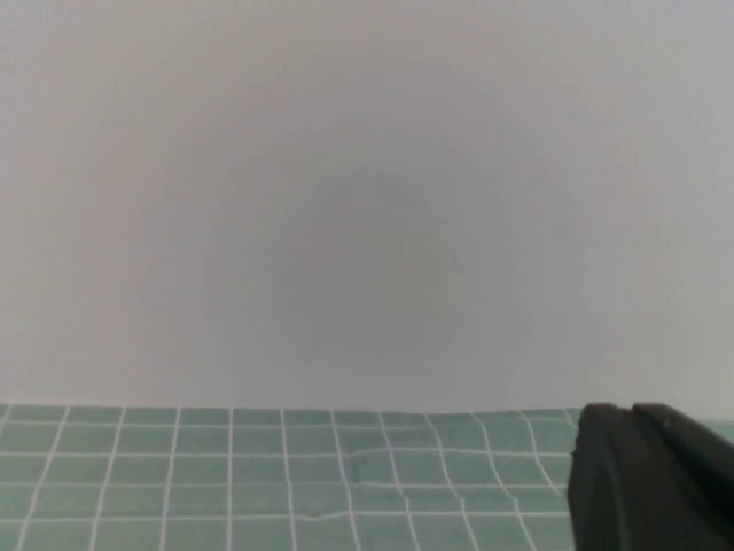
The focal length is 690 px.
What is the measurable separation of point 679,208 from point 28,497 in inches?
23.85

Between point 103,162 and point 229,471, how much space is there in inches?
10.95

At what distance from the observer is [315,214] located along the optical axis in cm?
61.6

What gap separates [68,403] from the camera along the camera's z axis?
662mm

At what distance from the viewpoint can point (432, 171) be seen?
1.999 feet

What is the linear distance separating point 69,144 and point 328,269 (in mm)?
241

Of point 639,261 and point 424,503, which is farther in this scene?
point 639,261

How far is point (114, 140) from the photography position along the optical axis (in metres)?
0.574

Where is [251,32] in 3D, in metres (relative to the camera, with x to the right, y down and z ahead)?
(-0.085, -0.198, 0.548)

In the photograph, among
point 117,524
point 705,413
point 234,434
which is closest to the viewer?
point 117,524

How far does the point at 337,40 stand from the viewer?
55.6 cm

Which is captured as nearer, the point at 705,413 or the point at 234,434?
the point at 234,434

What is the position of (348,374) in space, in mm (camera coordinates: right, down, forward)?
(-12, 89, 689)

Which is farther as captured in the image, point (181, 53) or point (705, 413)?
point (705, 413)

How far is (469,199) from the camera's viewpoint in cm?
62.3

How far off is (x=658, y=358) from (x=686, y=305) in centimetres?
6.2

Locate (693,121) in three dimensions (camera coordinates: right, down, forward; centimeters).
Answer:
(28.8, -14.2, 60.6)

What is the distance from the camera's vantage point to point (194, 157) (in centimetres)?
58.5

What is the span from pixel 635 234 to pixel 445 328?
19.6 centimetres

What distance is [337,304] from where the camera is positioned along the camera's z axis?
656 mm

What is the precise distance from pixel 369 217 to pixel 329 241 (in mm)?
43

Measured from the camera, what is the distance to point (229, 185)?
598mm

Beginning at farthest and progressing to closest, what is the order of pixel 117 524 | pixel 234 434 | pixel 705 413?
pixel 705 413, pixel 234 434, pixel 117 524
